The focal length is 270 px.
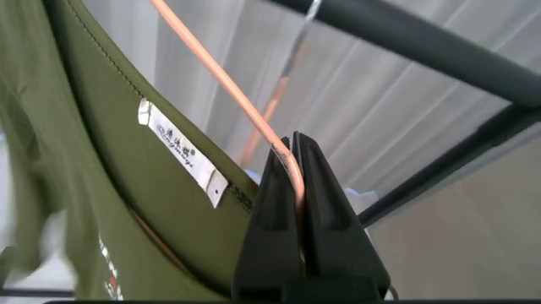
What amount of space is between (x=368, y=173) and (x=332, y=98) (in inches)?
23.70

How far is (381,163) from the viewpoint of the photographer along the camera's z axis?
4.497ft

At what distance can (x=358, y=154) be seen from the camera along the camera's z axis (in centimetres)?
128.9

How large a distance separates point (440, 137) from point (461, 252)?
0.49 meters

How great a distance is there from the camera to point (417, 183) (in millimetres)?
314

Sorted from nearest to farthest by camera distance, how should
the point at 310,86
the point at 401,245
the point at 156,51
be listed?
the point at 156,51 < the point at 310,86 < the point at 401,245

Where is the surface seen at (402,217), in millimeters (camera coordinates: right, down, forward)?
(666, 327, 1358)

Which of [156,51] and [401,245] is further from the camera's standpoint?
[401,245]

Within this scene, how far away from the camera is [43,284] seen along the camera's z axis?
2.825 feet

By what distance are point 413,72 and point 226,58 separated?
62.7 cm

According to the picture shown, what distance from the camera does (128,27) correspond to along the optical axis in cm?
75.9

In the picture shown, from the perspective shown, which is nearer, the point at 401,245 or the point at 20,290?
the point at 20,290

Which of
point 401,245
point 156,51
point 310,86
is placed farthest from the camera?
point 401,245

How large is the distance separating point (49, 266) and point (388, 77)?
4.251ft

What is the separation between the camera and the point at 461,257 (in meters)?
1.09

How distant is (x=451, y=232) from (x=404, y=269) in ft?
0.98

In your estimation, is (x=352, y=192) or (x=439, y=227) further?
(x=352, y=192)

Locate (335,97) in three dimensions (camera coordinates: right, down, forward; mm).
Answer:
(247, -201, 1022)

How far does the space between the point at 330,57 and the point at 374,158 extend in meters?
0.63

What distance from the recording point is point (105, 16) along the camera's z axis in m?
0.73

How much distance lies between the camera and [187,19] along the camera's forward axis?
73.3 cm

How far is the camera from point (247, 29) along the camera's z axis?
2.507ft

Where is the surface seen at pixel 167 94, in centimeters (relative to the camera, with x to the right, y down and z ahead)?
(-33.7, -19.3, 92.2)
